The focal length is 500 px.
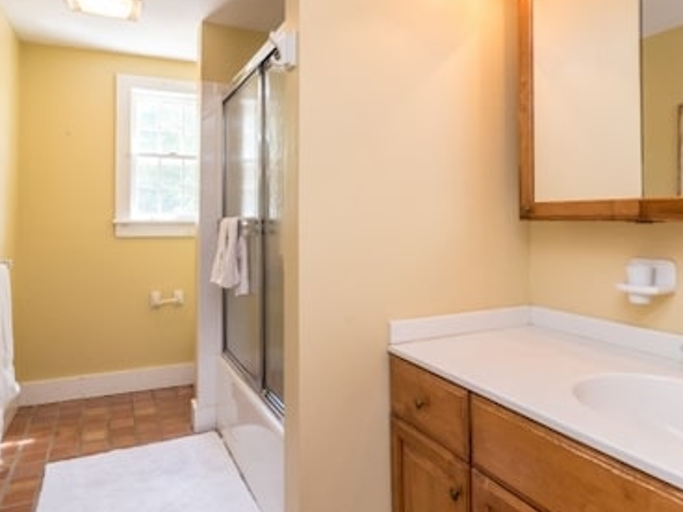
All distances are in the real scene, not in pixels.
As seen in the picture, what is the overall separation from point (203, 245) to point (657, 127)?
2.49 metres

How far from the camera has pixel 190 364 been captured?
3.89 meters

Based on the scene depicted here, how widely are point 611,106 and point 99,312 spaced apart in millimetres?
3425

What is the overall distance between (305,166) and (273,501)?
4.27 ft

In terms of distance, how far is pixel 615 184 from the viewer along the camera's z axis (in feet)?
4.80

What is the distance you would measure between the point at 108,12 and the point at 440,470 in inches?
112

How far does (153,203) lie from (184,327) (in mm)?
953

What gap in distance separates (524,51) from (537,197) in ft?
1.74

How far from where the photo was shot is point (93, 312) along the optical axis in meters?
3.61

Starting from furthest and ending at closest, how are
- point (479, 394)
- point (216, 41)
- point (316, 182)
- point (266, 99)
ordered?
point (216, 41), point (266, 99), point (316, 182), point (479, 394)

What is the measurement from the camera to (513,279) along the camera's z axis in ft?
6.00

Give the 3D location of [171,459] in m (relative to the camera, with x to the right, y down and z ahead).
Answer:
(-0.86, 1.03, 2.75)

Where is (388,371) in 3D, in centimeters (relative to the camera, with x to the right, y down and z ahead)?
(16, 36, 163)

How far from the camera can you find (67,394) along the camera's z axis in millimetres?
3585

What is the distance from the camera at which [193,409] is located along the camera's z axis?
3.14m

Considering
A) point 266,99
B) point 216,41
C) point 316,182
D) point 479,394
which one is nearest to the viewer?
point 479,394

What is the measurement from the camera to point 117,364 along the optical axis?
12.2 ft

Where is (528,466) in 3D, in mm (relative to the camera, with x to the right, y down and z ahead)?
(414, 456, 1118)

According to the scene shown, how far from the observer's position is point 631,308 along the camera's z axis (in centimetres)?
152

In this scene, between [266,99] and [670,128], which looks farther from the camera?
[266,99]

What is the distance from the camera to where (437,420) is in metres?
1.42

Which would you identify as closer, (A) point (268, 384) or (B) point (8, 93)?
(A) point (268, 384)

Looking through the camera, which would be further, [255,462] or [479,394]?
[255,462]
